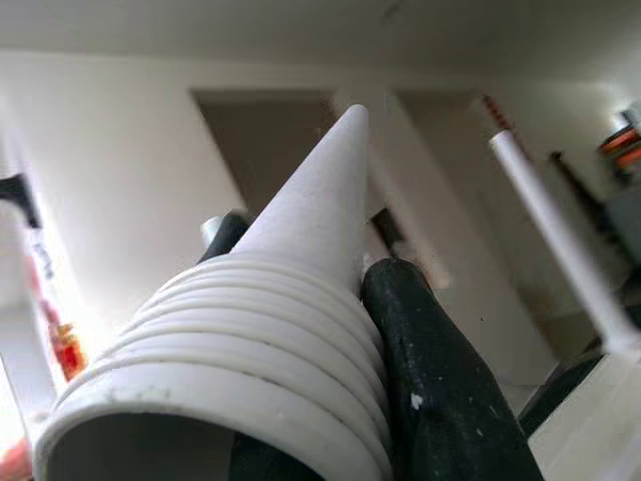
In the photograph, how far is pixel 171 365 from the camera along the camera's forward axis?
0.210ft

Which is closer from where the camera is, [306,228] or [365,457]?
[365,457]

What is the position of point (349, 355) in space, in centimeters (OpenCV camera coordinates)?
(0.4, 2.0, 6.7)

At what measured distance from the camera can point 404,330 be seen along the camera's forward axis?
0.067 metres

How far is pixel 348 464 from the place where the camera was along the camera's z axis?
0.061m

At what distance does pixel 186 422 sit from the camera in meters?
0.078

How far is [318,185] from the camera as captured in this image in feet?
0.365

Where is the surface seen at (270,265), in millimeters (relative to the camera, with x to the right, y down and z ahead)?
(-9, 5, 73)

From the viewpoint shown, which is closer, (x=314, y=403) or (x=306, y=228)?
(x=314, y=403)

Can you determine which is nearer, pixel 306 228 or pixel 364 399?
pixel 364 399

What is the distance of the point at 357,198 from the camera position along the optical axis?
11.6 cm

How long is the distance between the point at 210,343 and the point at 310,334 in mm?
17

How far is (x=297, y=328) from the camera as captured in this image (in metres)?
0.069

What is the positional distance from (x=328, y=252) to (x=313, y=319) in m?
0.021

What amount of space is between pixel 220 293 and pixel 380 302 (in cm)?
2.9

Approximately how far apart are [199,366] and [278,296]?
17mm

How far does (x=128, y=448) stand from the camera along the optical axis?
0.242ft

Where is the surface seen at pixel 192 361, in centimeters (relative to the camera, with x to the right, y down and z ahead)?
(-2.0, 2.0, 6.4)

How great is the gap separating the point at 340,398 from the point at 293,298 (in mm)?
18

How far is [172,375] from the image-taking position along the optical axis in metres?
0.062
